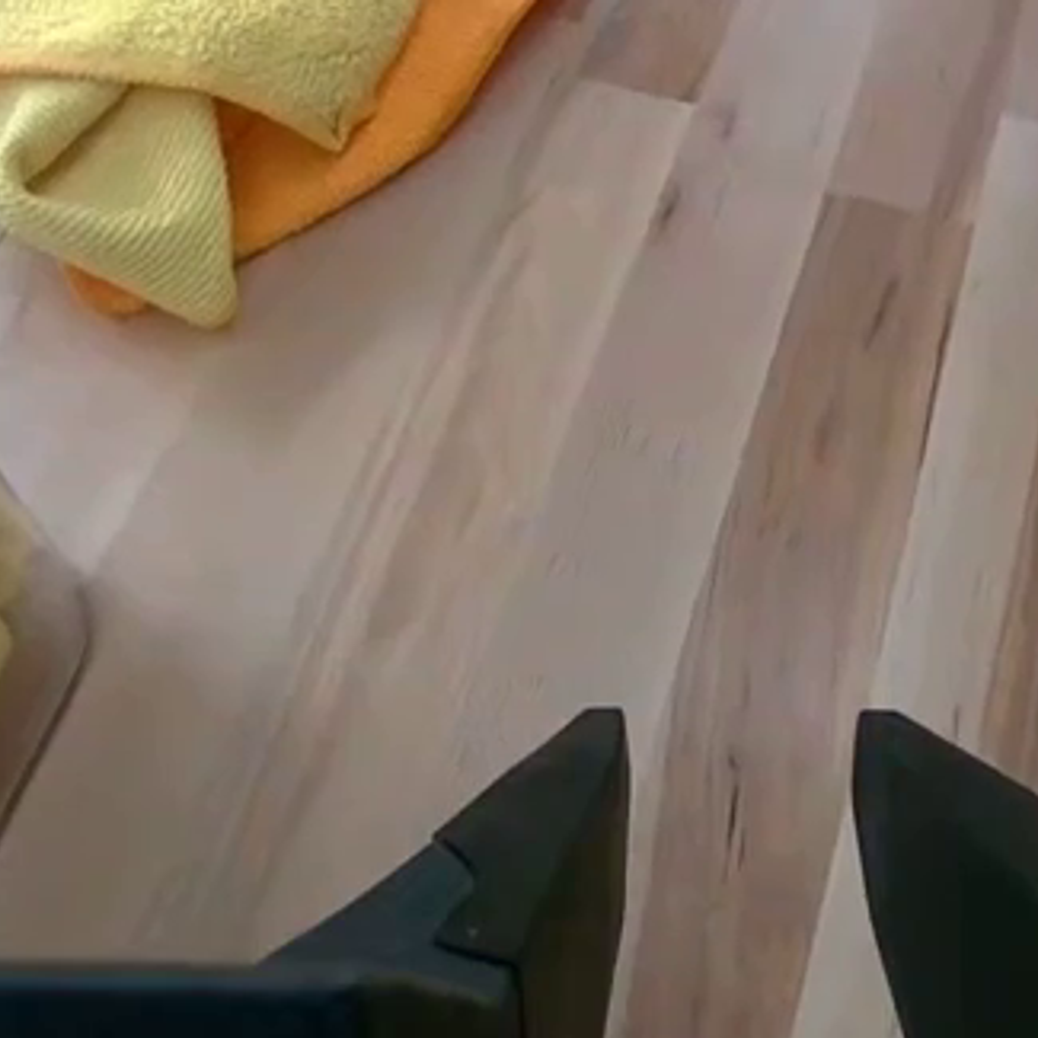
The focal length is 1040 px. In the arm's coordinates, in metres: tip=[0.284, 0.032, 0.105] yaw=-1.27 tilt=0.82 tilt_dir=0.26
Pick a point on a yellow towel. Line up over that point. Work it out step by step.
Yellow towel: pixel (59, 94)
Going straight down, the gripper lands at: (690, 933)
Offset right in the image ~ -0.145 m
Offset up in the image ~ 0.176 m
Image right, in the arm's axes = (cos(yaw), sin(yaw)) = (cos(-1.27), sin(-1.27)) = (0.296, -0.955)
Image up, in the arm's axes = (-sin(yaw), cos(yaw)) = (0.955, 0.296)
Move = offset right * image right + offset up * image up = -0.145 * (0.296, -0.955) + 0.176 * (0.955, 0.296) = (0.125, 0.191) m
Target = tip + move = (0.284, 0.032) + (0.125, 0.191) = (0.409, 0.223) m
Length of the move = sqrt(0.125**2 + 0.191**2) = 0.228 m
Lined up before moving (within 0.02 m)? 0.228 >= 0.02, so no
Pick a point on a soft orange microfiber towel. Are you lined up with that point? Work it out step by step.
Soft orange microfiber towel: pixel (292, 180)
Going straight down, the gripper lands at: (690, 933)
Offset right in the image ~ -0.104 m
Offset up in the image ~ 0.188 m
Image right, in the arm's axes = (cos(yaw), sin(yaw)) = (cos(-1.27), sin(-1.27)) = (0.296, -0.955)
Image up, in the arm's axes = (-sin(yaw), cos(yaw)) = (0.955, 0.296)
Move = offset right * image right + offset up * image up = -0.104 * (0.296, -0.955) + 0.188 * (0.955, 0.296) = (0.149, 0.155) m
Target = tip + move = (0.284, 0.032) + (0.149, 0.155) = (0.433, 0.187) m
Length of the move = sqrt(0.149**2 + 0.155**2) = 0.215 m
Lined up (within 0.02 m)? 0.215 >= 0.02, so no
